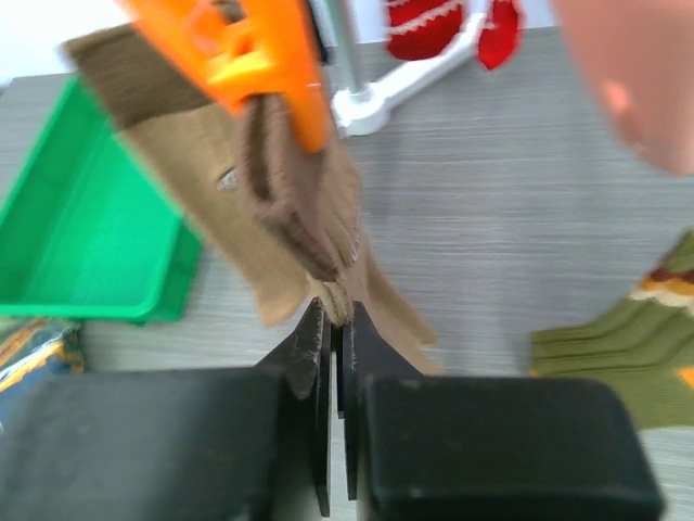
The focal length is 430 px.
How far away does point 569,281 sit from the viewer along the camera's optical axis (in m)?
0.36

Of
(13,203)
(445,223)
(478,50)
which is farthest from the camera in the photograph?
(13,203)

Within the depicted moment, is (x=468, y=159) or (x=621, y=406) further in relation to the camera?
(x=468, y=159)

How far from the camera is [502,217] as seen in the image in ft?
1.32

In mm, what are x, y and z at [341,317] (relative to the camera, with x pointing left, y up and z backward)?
(2, -17, -122)

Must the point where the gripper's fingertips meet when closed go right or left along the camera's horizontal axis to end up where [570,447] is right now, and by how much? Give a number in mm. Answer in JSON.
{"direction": "right", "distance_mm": 19}

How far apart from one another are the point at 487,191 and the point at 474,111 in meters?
0.11

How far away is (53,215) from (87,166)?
83mm

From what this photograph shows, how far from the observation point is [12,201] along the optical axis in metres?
0.48

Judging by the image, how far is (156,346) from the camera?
424mm

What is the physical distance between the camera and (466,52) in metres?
0.50

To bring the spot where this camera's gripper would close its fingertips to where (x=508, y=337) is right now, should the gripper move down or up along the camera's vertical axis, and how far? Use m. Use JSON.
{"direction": "down", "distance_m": 0.046}

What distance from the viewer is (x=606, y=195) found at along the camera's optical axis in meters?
0.39

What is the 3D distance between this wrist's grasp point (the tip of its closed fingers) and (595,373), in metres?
0.18

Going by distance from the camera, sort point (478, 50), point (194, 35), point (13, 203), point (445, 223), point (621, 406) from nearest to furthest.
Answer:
1. point (621, 406)
2. point (194, 35)
3. point (478, 50)
4. point (445, 223)
5. point (13, 203)

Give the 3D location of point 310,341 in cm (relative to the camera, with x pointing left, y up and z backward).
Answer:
(0.9, -2.0, -10.2)

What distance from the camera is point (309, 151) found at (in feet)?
0.33

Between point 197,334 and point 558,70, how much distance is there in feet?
1.58

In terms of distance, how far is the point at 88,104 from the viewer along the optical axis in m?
0.59

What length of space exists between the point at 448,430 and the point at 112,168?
0.63 m

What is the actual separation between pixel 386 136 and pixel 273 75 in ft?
1.38

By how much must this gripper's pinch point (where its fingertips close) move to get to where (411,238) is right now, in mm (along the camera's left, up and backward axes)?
(-64, 39, -267)

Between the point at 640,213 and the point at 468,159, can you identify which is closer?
the point at 640,213

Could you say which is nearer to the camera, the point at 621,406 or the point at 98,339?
the point at 621,406

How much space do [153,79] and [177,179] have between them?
0.129 feet

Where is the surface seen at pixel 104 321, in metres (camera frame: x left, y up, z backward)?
(0.261, -0.066, -0.451)

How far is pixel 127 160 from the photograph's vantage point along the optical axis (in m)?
0.56
